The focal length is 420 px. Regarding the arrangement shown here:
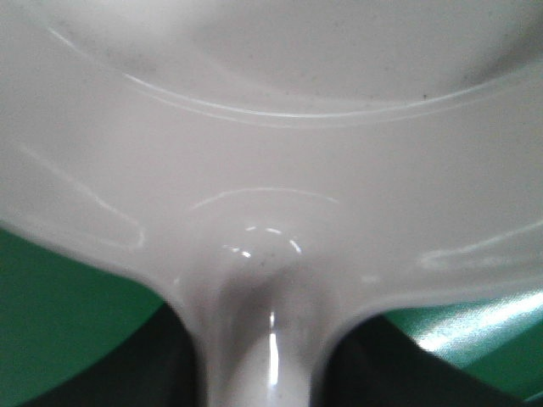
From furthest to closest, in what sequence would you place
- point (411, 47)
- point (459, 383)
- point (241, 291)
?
point (411, 47) > point (241, 291) > point (459, 383)

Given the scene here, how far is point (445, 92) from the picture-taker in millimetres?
109

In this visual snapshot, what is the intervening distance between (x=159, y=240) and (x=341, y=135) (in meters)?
0.052

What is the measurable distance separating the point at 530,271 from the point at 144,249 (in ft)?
0.333

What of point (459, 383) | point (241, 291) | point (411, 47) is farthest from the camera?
point (411, 47)

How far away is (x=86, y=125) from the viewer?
105 millimetres

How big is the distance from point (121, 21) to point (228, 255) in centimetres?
6.4

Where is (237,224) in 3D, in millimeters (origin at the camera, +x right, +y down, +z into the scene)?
(-5, 9, 99)

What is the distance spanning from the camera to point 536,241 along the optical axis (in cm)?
9.5

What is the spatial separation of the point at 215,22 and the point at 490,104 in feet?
0.231

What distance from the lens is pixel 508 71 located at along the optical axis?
0.390 ft

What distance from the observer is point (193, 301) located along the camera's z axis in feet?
0.293

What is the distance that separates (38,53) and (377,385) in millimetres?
104

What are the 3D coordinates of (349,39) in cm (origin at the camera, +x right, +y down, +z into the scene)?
(2.3, -3.6, 10.4)

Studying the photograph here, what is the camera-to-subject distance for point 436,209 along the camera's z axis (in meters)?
0.096

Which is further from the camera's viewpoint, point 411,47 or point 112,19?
point 411,47

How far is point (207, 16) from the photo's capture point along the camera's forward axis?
0.341 feet

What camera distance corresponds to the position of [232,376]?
0.088 metres

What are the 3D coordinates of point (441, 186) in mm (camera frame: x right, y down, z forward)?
(43, 0, 98)

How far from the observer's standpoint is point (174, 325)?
0.083m

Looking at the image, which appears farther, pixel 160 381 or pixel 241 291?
pixel 241 291

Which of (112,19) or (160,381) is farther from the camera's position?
(112,19)

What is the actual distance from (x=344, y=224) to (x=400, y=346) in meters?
0.030
